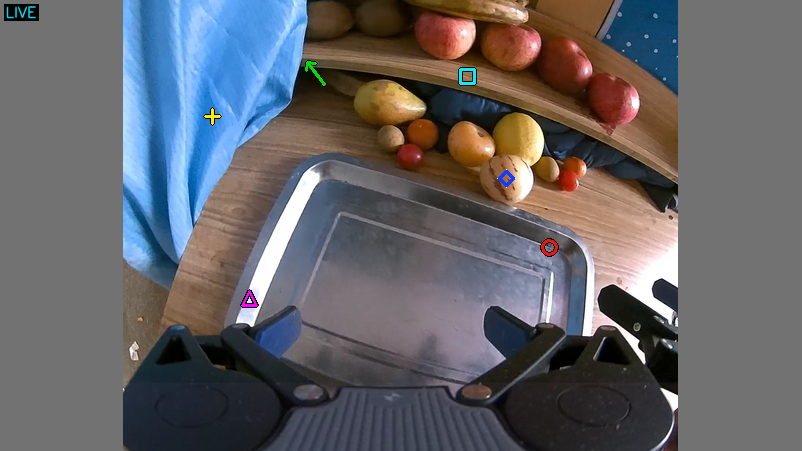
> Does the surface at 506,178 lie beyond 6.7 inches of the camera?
yes
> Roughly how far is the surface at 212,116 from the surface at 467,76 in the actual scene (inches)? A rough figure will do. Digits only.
10
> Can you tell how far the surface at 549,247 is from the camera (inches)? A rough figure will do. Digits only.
10
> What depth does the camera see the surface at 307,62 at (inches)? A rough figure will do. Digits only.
10
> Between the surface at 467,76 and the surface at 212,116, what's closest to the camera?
surface at 212,116
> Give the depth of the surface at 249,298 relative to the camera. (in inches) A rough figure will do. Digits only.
8
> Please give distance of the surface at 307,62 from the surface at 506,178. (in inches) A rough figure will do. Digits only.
9
